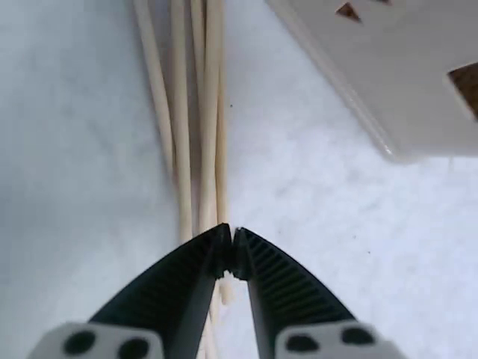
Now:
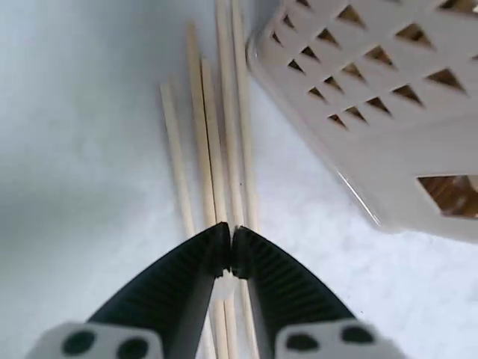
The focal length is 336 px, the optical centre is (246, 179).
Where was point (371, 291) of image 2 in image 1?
[380, 231]
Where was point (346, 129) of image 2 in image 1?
[358, 20]
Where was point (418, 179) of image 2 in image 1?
[449, 74]
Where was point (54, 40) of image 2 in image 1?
out of view
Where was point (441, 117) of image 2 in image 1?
out of view
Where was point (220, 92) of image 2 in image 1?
out of view
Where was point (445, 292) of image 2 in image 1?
[463, 233]
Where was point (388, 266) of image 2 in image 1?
[400, 203]
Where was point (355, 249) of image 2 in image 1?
[362, 183]
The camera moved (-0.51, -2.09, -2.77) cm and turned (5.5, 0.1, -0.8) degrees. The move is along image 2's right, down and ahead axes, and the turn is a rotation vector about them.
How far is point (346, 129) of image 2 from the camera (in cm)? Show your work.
Same point in image 1: (358, 20)
Lens distortion: small
Corrected for the turn = (358, 20) rotated by (-5.5, -0.1, 0.8) degrees = (355, 59)
Parallax in y = 59 - 129 = -70 px
Pixels from centre = 59 - 179 = -120 px
Depth = (focal length × move down - pixels from centre × move ahead) / parallax = (336 × (-2.09) - (-120) × (-2.77)) / (-70) = (-702.24 - 332.4) / (-70) = -1034.64 / (-70) = 14.8 cm
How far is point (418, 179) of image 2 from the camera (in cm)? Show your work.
Same point in image 1: (449, 74)
Lens distortion: small
Corrected for the turn = (449, 74) rotated by (-5.5, -0.1, 0.8) degrees = (444, 111)
Parallax in y = 111 - 179 = -68 px
Pixels from centre = 111 - 179 = -68 px
Depth = (focal length × move down - pixels from centre × move ahead) / parallax = (336 × (-2.09) - (-68) × (-2.77)) / (-68) = (-702.24 - 188.36) / (-68) = -890.6 / (-68) = 13.1 cm
